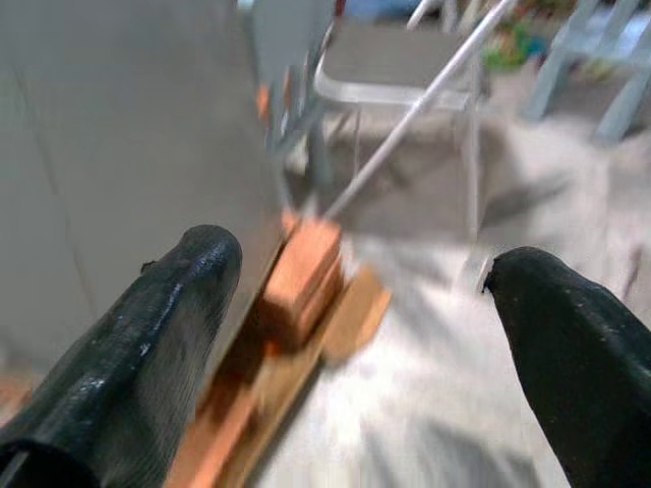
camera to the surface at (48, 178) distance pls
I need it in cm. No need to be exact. 33cm, roughly.
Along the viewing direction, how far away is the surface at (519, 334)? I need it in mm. Its depth is about 88mm.
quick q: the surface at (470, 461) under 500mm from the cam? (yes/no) No
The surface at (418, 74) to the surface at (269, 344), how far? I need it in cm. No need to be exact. I'd say 67cm.
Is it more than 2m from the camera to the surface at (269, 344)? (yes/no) No
